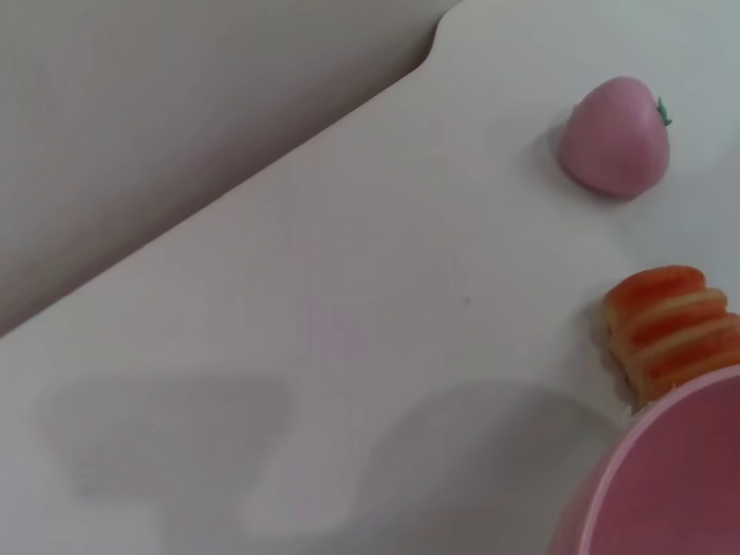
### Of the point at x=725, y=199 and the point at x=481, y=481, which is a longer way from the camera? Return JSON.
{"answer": "point at x=725, y=199"}

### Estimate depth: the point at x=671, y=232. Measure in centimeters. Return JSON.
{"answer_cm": 40.6}

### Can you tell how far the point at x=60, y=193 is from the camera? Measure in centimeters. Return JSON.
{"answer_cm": 33.7}

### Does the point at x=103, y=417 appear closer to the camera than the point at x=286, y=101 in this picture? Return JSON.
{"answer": true}

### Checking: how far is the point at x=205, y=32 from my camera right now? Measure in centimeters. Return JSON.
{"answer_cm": 33.6}

